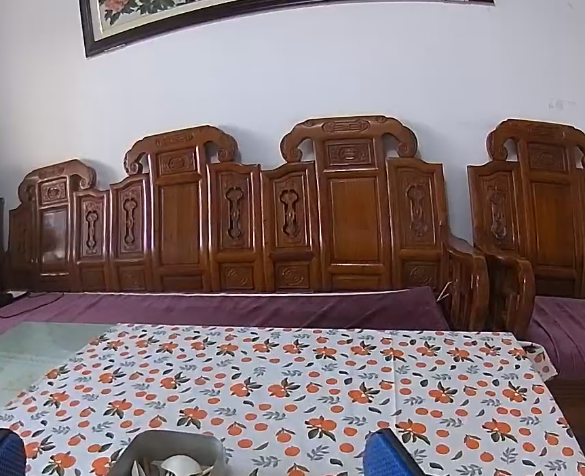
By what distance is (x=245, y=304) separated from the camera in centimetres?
145.5

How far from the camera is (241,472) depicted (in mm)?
475

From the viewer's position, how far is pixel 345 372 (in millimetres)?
736

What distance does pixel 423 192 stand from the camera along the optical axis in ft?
4.981

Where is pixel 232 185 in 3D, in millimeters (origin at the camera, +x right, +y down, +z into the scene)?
(-235, -215, 1668)

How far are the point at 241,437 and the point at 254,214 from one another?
115.9 centimetres

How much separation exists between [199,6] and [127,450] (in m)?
1.737

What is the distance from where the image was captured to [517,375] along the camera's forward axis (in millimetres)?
677

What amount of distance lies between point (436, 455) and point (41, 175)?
2102 millimetres

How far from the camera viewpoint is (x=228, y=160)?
167.6 cm

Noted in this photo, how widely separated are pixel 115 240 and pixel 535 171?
179.8 cm

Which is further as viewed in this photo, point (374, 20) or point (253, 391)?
point (374, 20)

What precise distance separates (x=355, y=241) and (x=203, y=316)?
62.2 centimetres

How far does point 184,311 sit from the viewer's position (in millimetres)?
1416

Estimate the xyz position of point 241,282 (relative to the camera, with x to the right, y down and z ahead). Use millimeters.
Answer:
(-200, 174, 1640)

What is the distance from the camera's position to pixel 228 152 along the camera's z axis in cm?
167.3

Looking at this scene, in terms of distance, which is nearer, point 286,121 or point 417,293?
point 417,293

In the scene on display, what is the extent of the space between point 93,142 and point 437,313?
165.1 centimetres

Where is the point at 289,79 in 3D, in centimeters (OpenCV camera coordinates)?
(1.4, -64.4, 161.7)

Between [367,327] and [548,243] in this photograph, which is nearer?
[367,327]

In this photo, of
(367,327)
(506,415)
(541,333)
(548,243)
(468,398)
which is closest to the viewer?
(506,415)

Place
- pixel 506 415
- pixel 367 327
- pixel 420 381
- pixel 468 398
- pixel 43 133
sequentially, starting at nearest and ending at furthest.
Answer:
pixel 506 415
pixel 468 398
pixel 420 381
pixel 367 327
pixel 43 133

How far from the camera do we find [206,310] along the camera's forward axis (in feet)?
4.671
